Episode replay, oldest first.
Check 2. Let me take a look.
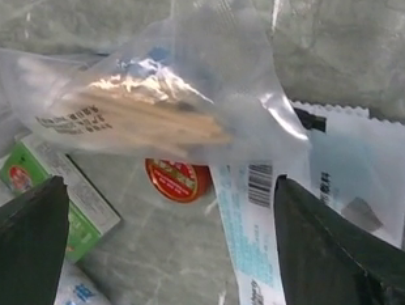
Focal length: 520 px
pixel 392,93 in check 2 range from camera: 13.8 centimeters
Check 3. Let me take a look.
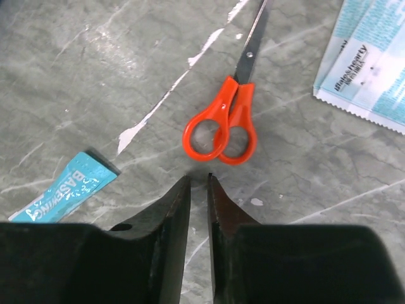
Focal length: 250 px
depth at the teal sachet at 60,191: 14.6 centimeters
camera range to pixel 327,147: 14.1 centimeters
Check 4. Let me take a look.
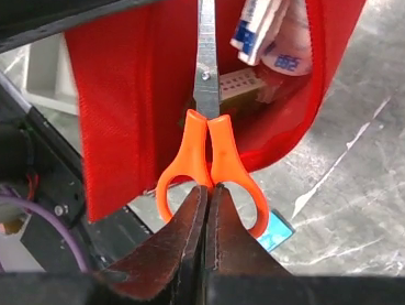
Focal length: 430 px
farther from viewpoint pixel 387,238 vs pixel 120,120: Pixel 387,238
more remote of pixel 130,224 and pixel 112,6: Pixel 130,224
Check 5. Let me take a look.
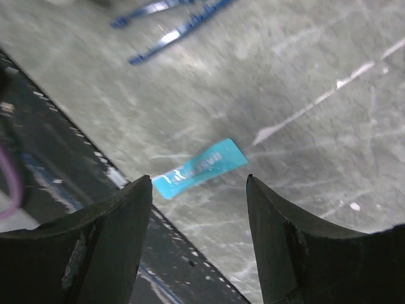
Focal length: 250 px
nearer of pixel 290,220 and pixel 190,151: Pixel 290,220
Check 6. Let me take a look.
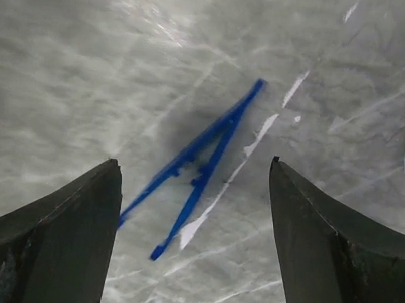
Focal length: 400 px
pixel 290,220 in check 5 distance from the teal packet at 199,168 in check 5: 11.7 centimeters
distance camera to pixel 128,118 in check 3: 13.4 centimeters
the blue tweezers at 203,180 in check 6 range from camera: 18.2 centimeters
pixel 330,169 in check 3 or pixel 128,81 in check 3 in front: Pixel 128,81 in check 3
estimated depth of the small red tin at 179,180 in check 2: 19.1 centimeters
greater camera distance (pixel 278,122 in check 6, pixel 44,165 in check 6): Pixel 44,165 in check 6
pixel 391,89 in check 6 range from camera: 14.6 centimeters
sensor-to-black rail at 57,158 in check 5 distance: 21.5 centimeters
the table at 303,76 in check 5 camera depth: 15.4 centimeters
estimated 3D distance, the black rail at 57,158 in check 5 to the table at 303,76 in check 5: 20.8 centimeters
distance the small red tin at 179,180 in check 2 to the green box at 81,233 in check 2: 6.8 centimeters
